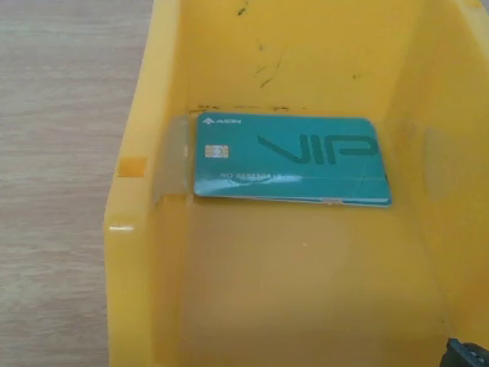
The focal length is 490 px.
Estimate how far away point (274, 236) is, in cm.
20.2
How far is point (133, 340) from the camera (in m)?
0.112
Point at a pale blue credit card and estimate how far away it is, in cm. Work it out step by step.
Location: (251, 156)
Edge pixels: (195, 153), (382, 163)
Apparent span = √((382 − 195)² + (163 − 153)²) = 187 px
Actual span ≈ 8.7 cm
Depth = focal length × actual span ÷ apparent span = 490 × 8.7 ÷ 187 = 22.8 cm
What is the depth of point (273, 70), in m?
0.229
